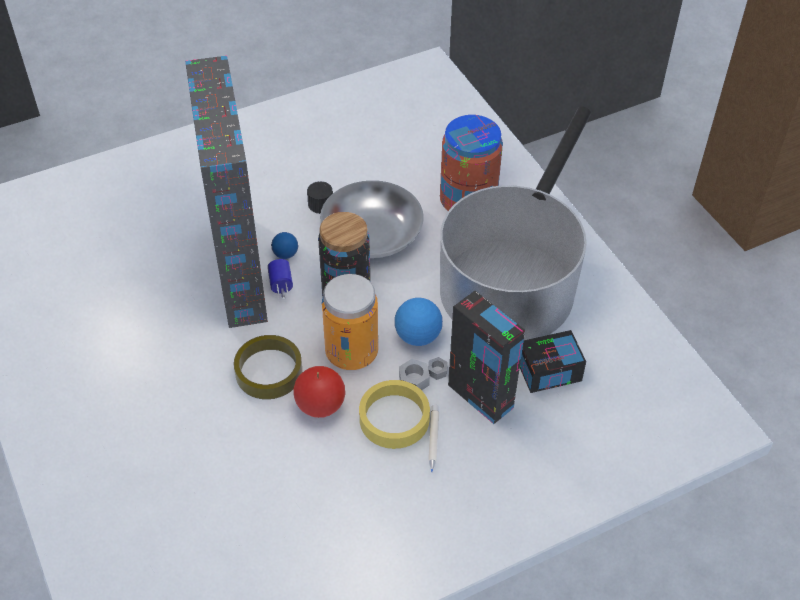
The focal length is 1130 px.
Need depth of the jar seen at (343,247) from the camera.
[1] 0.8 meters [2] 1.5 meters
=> [2] 1.5 meters
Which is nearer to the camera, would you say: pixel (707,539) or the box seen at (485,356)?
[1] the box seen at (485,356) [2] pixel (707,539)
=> [1] the box seen at (485,356)
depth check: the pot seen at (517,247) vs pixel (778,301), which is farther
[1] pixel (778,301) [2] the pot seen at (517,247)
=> [1] pixel (778,301)
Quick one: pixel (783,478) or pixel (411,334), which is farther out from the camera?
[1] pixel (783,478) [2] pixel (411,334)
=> [1] pixel (783,478)
